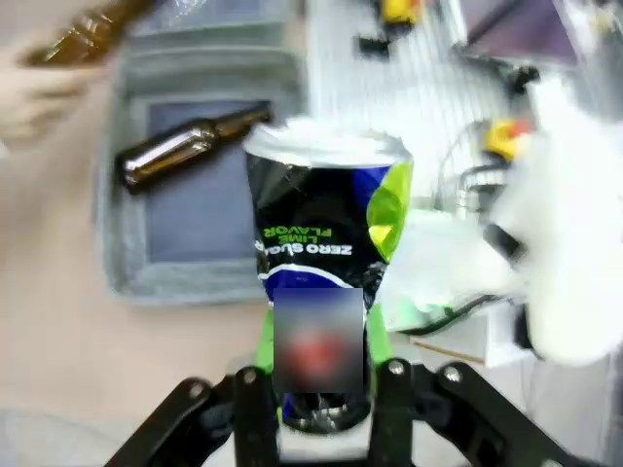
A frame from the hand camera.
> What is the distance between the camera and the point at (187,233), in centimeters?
Approximately 40.5 cm
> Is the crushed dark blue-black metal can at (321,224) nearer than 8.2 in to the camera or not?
Yes
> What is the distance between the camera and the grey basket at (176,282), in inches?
Approximately 14.9 in
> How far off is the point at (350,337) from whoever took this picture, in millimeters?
Approximately 126 mm
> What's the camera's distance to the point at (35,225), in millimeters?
Approximately 357 mm
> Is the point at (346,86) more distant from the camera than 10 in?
Yes
